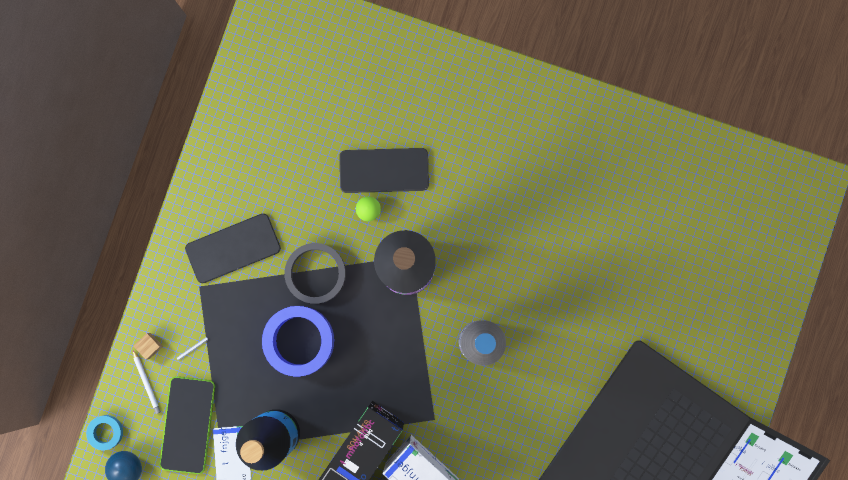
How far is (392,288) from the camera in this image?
1.859m

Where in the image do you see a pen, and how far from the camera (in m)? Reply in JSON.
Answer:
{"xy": [146, 383], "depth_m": 2.077}

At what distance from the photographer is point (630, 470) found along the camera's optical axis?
2.065 meters

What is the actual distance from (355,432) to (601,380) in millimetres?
420

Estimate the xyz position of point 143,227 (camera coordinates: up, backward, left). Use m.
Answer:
(0.028, -2.888, 0.618)

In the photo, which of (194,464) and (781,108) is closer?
(194,464)

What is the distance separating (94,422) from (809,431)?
5.193 feet

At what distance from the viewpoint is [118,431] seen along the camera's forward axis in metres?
2.061

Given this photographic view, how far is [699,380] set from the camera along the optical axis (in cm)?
208.6

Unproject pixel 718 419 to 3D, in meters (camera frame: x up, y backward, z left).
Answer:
(-0.284, -2.070, -0.465)

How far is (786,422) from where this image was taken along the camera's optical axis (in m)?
2.862

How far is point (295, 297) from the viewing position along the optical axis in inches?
82.40

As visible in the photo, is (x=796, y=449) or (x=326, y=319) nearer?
(x=796, y=449)

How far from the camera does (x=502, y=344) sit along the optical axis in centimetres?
193.6

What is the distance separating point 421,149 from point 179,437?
1.959ft

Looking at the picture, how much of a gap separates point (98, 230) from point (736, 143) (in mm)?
1392

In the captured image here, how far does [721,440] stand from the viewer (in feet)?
6.781

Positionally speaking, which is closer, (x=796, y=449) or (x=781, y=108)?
(x=796, y=449)

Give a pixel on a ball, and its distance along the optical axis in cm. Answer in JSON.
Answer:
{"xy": [368, 208], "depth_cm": 206.3}
